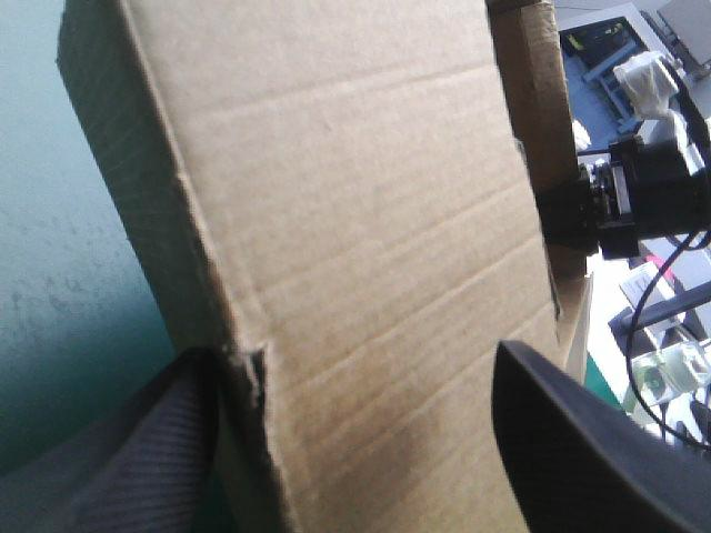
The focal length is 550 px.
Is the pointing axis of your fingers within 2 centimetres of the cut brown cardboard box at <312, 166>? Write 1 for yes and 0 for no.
0
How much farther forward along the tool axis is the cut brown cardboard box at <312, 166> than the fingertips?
~1.2 centimetres
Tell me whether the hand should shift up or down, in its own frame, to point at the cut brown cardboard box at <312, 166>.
up
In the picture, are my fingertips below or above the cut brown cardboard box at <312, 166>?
below
